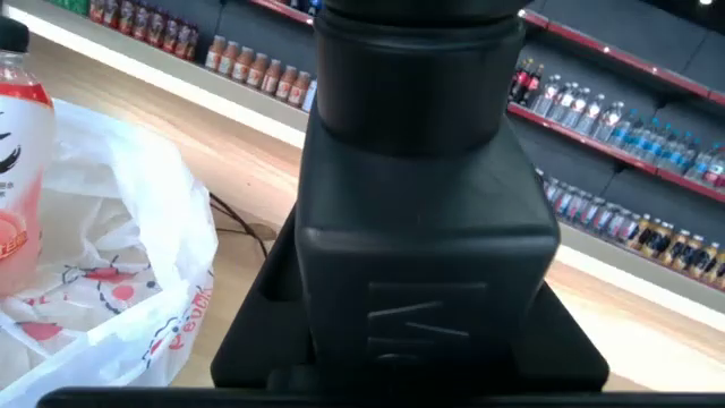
What's the camera depth reading for pixel x=492, y=354 (centimeters)?
Answer:
6.8
how far pixel x=351, y=213 from pixel x=42, y=218
(in centimeters)
Answer:
40.5
What's the depth to pixel x=645, y=164 (centimeters)?
Answer:
160.0
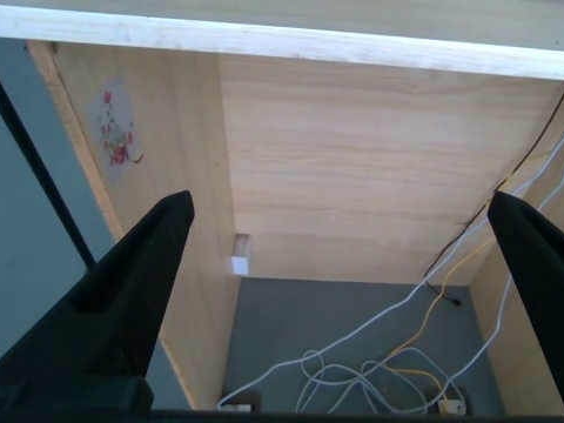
What's the camera depth reading for pixel x=267, y=119 (centimeters)?
Answer:
82.4
how far pixel x=9, y=19 from pixel x=267, y=119
(in centimeters)
Answer:
60.7
What's the depth to pixel x=354, y=388 (centimeters)?
Answer:
100.1
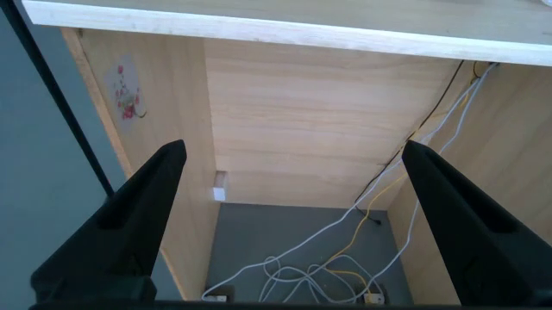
What's the camera depth reading for pixel x=328, y=170 (centimeters)?
Answer:
107.1
how far pixel x=328, y=170 from pixel x=210, y=286
(in centimeters)
Answer:
56.9
What's the depth to pixel x=233, y=254 (centimeters)?
Answer:
106.8
